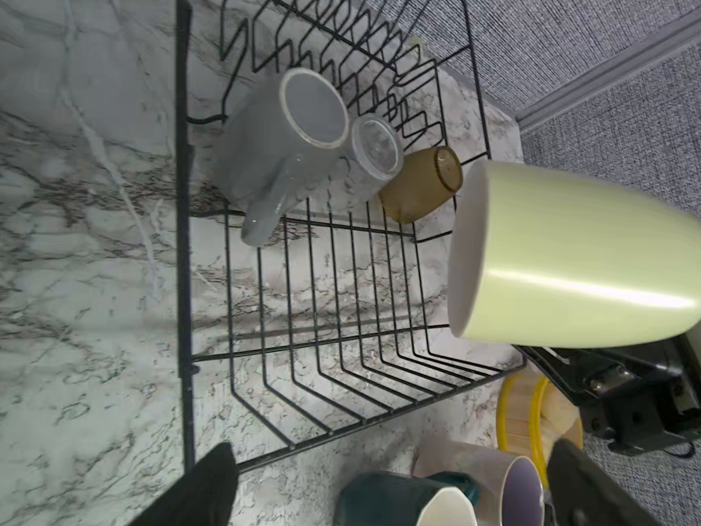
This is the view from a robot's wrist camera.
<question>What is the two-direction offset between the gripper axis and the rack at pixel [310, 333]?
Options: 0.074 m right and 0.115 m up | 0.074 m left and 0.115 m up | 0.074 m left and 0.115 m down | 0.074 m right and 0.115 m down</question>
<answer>0.074 m left and 0.115 m down</answer>
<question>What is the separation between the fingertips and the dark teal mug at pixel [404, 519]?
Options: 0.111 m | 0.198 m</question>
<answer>0.198 m</answer>
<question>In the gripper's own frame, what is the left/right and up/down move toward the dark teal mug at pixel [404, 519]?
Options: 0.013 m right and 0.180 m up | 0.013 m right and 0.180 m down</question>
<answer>0.013 m right and 0.180 m down</answer>
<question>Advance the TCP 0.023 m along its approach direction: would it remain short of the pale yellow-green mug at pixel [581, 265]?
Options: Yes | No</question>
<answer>Yes</answer>
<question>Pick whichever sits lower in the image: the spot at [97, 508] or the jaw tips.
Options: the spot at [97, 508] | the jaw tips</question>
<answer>the spot at [97, 508]</answer>
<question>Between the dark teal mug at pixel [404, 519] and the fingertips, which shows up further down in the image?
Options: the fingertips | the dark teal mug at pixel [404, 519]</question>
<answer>the dark teal mug at pixel [404, 519]</answer>
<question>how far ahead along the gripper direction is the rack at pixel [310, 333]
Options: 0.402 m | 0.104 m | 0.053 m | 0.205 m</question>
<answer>0.205 m</answer>
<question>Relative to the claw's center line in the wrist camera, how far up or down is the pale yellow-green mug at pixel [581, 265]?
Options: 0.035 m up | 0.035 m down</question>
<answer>0.035 m up</answer>
